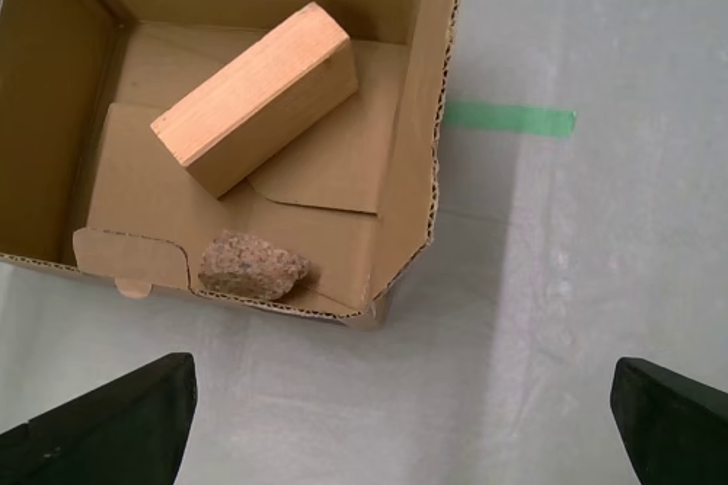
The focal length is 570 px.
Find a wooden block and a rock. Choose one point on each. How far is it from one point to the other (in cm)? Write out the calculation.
Wooden block: pixel (254, 107), depth ≈ 33.1 cm
Rock: pixel (240, 265), depth ≈ 35.4 cm
Difference across the image ≈ 9.3 cm
Depth difference = 35.4 - 33.1 = 2.3 cm
Straight-line distance = √(difference across the image² + depth difference²) = √(9.3² + 2.3²) = 9.6 cm
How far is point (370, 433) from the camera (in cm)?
35.5
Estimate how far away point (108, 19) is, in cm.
41.3
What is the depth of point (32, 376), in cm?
38.7
